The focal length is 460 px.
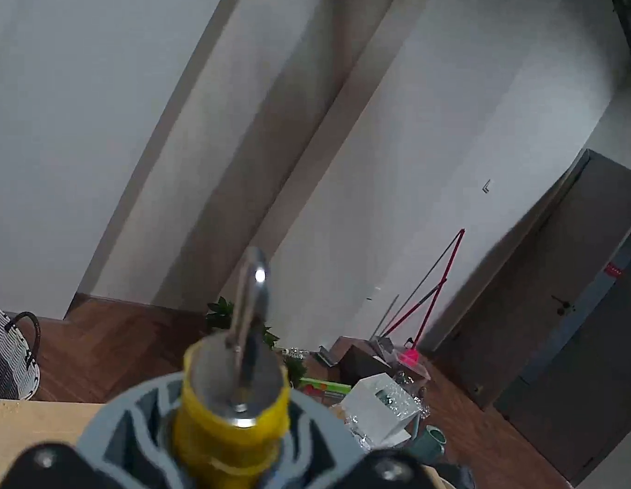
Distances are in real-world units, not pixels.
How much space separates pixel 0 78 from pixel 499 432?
364.7cm

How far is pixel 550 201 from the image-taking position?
374.8 cm

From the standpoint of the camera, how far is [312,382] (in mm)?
1995

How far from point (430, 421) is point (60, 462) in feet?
9.70

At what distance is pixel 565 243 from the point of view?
3564mm

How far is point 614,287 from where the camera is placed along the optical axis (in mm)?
3445

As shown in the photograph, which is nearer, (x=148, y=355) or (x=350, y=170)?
(x=148, y=355)

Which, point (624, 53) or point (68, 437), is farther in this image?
point (624, 53)

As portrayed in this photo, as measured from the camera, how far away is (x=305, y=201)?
6.500 feet

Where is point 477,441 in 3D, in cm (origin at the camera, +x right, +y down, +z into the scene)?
(104.3, 123.4, 290.3)

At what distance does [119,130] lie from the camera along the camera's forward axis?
131.1cm

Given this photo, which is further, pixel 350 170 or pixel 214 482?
pixel 350 170

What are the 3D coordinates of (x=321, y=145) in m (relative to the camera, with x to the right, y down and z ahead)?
(0.039, -0.427, 1.989)

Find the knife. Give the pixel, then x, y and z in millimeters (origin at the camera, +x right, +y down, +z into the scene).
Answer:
(235, 428), at (-14, 33, 79)

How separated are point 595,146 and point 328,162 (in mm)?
2861

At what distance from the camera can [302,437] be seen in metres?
0.09

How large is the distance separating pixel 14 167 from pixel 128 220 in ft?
1.88

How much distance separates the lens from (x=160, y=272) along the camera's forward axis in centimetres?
194.3
